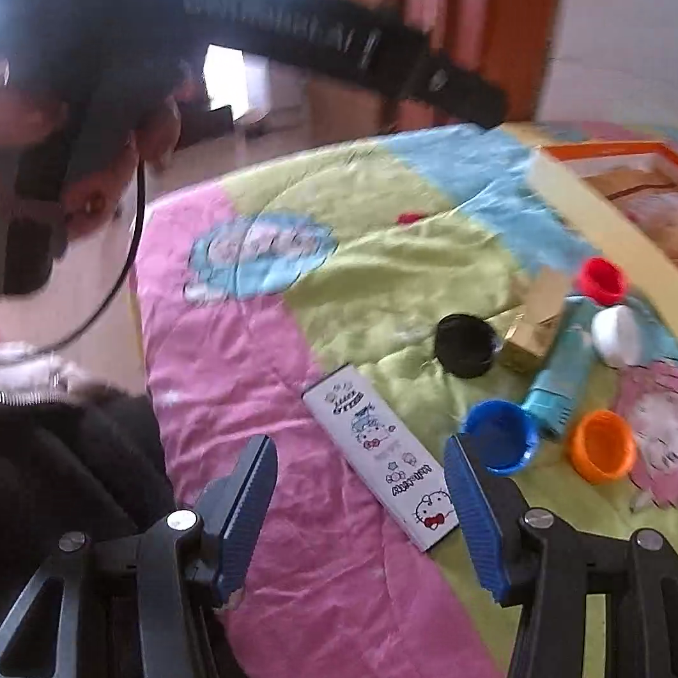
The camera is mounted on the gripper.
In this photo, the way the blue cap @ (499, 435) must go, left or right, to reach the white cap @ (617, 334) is right.
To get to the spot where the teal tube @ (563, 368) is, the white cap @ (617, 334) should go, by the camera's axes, 3.3 centimeters to the left, 1.6 centimeters down and 0.1 centimeters back.
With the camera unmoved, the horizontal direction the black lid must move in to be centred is left.
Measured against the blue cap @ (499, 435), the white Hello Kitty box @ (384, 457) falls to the left in the image.
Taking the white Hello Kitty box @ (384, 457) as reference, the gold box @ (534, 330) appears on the right side in the photo.
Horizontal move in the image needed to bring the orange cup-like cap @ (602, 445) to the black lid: left.
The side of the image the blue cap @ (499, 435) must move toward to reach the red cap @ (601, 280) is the right.
